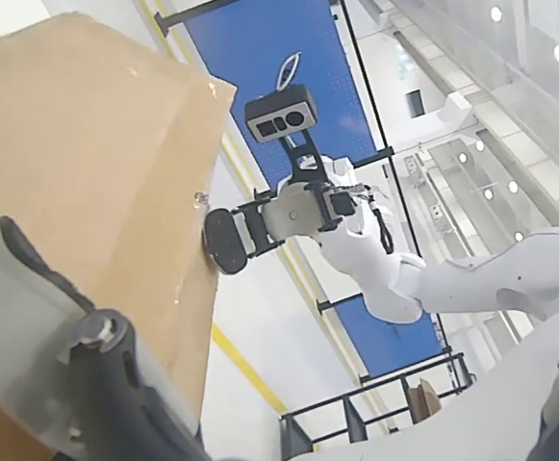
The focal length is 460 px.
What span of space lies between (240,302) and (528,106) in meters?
5.102

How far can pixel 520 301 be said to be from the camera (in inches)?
23.97

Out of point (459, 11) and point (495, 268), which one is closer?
point (495, 268)

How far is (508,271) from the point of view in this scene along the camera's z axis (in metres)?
0.610

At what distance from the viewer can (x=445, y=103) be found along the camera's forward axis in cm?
643.9

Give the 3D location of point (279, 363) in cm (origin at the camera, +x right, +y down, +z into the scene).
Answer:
(0.6, 89.8, 324.1)

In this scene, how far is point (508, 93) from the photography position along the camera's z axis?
6103 millimetres

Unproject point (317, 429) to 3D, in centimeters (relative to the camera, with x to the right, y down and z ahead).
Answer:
(28.5, 147.0, 349.2)

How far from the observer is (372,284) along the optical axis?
26.22 inches

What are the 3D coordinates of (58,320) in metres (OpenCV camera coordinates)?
(-0.039, 0.016, 0.092)

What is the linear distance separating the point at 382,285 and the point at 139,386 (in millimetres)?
610

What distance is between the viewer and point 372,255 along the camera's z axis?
619 millimetres

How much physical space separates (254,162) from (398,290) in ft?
9.407

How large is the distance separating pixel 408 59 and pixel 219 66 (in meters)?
4.277

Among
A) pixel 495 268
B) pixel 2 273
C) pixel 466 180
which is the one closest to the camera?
pixel 2 273

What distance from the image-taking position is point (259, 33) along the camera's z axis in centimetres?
293.4

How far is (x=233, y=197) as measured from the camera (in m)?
3.331

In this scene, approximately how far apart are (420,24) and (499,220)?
3460mm

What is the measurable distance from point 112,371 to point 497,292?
639mm

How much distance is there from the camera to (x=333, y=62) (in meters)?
3.053

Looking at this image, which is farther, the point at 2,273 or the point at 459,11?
the point at 459,11

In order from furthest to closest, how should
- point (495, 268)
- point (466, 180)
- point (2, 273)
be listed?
point (466, 180)
point (495, 268)
point (2, 273)

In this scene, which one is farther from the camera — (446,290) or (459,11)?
(459,11)
